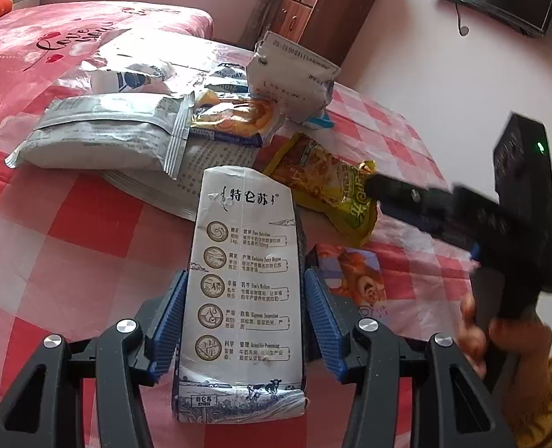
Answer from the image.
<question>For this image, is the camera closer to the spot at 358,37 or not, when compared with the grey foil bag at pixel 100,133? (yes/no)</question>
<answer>no</answer>
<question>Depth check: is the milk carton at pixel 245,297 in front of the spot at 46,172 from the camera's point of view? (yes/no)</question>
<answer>yes</answer>
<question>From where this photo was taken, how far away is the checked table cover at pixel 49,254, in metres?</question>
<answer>0.111</answer>
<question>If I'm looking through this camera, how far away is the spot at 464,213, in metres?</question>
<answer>0.113</answer>
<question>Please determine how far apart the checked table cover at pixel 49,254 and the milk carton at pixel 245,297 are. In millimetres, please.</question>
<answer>119</answer>
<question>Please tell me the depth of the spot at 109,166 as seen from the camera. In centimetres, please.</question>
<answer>13.7</answer>
